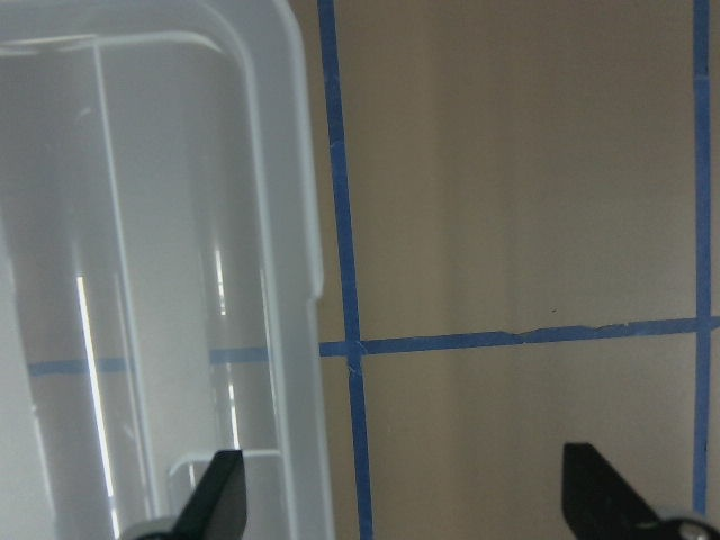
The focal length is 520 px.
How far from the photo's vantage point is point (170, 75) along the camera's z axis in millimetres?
329

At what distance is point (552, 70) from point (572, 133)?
41 mm

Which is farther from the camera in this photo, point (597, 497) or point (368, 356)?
point (368, 356)

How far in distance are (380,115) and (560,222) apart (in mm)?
136

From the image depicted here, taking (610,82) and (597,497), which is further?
(610,82)

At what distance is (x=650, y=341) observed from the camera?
0.352m

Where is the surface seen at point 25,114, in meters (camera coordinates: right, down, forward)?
(-0.219, -0.098, 0.332)

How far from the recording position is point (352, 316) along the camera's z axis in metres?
0.349

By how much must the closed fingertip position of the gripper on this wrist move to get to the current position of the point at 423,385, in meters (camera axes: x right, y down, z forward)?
(0.028, 0.021, 0.196)

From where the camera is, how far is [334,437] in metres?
0.361

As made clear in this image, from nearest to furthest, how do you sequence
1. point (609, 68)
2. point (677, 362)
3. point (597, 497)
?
point (597, 497)
point (609, 68)
point (677, 362)

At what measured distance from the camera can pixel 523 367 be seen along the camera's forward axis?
35.4 centimetres

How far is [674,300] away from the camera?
348mm

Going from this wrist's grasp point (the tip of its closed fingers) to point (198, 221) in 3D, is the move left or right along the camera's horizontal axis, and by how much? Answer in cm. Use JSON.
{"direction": "left", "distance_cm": 12.1}

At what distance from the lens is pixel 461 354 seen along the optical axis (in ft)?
1.158

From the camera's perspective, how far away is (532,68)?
328 millimetres

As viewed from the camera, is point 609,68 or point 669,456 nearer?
point 609,68

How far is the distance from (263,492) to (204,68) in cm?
28.9

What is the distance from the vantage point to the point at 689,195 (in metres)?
0.339

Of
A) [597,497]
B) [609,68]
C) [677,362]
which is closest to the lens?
[597,497]

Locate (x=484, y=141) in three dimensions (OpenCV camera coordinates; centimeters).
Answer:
(7.5, -8.0, 33.4)

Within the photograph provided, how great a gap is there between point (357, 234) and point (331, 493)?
0.603ft

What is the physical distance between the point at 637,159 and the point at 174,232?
0.305 metres

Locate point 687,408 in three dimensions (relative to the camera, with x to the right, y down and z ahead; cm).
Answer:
(22.2, 9.9, 35.8)

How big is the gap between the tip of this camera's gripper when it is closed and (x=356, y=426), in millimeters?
208

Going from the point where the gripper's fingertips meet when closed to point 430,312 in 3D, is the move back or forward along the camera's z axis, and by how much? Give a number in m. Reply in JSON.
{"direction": "forward", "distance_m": 0.189}

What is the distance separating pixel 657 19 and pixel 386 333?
10.36 inches
